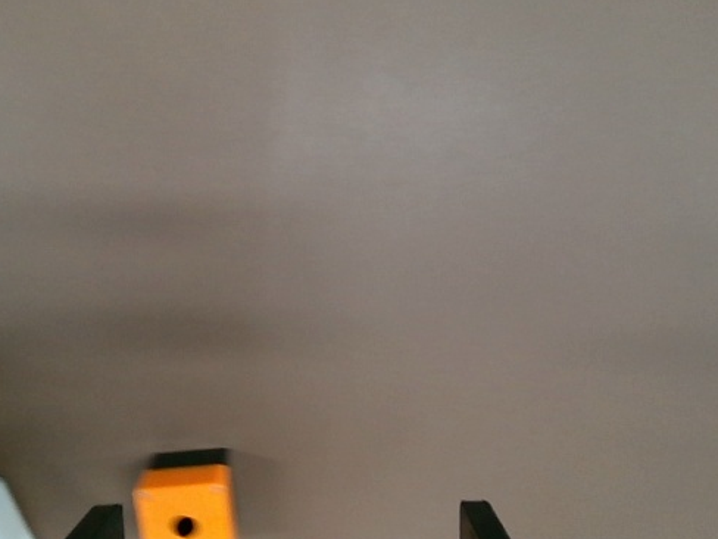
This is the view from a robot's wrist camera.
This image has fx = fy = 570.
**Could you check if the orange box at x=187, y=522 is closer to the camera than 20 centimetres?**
No

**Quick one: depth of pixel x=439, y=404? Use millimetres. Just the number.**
541

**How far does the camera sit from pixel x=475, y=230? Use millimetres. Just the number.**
513

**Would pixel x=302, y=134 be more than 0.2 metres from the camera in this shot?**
Yes

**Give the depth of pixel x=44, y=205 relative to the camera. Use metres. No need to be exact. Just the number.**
0.46

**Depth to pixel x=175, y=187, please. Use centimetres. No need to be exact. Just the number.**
47

